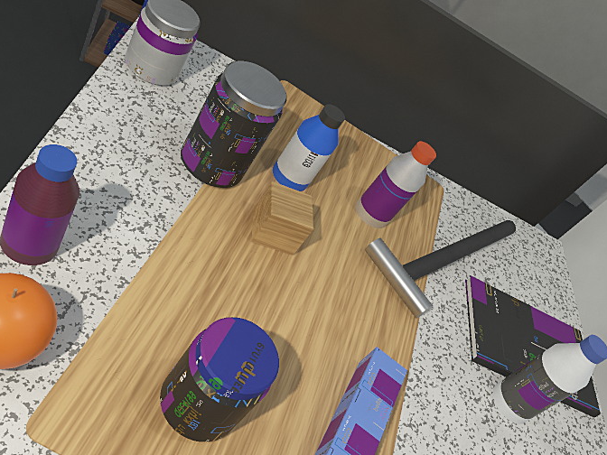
The z-distance from the camera to the book at <518, 337> is 85.7 cm.
The z-distance from the camera to the hammer at <429, 264> is 83.6 cm.
The z-distance from the camera to the bottle at <395, 186> is 81.7 cm.
The z-distance from the camera to the spot at pixel <343, 407> is 62.4 cm.
The z-distance from the camera to the spot at pixel <12, 316> is 47.5 cm.
The z-distance from the camera to the spot at pixel <17, 67> is 208.4 cm.
Looking through the camera, the spot at pixel <235, 137> is about 70.2 cm away.
